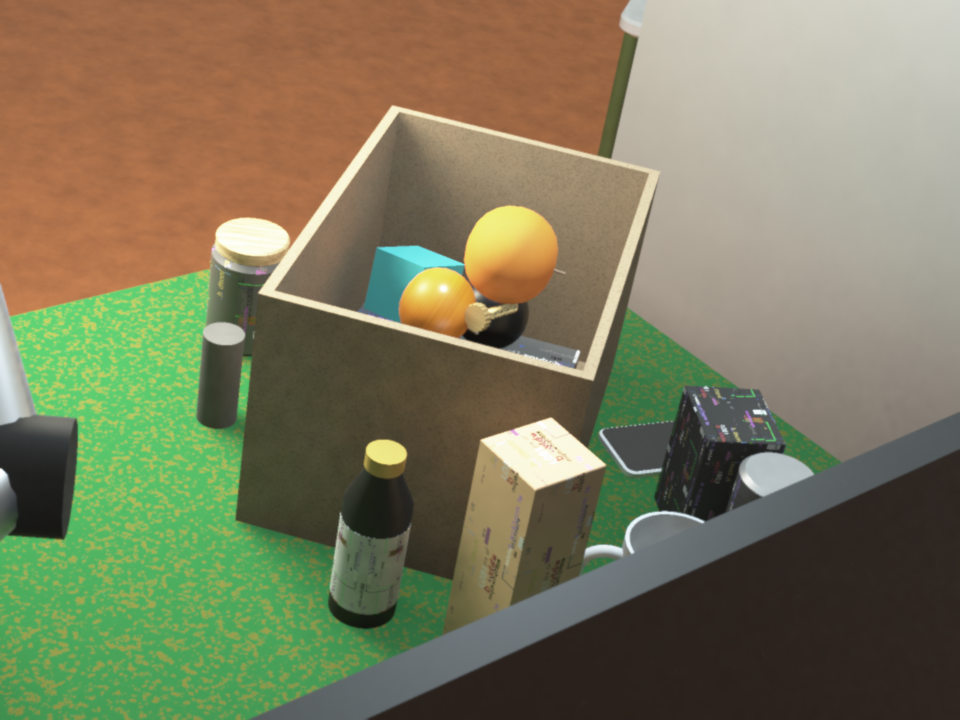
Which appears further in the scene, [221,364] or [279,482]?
[221,364]

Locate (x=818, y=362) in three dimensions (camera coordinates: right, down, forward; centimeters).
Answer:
(37.9, 0.3, 185.3)

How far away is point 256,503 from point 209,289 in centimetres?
28.0

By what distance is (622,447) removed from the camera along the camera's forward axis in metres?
1.53

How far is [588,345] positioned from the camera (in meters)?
1.64

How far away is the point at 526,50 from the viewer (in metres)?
4.07

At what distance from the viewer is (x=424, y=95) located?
3.75 meters

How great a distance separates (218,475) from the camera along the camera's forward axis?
1.41 metres

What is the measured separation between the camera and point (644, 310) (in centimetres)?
205.3

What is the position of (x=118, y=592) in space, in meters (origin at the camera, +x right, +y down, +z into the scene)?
(-0.277, 0.178, 1.271)

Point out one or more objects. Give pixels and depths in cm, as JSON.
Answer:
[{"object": "bottle", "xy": [372, 540], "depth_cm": 123.3}]

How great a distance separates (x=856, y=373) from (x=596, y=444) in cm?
41.5

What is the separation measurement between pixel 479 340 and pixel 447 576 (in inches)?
8.83

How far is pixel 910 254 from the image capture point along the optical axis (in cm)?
172.0

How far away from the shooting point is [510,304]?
1426mm

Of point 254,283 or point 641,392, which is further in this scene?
point 641,392

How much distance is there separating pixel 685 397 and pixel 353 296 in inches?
13.63

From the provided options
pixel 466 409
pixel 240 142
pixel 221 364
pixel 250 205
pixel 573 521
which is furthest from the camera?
pixel 240 142
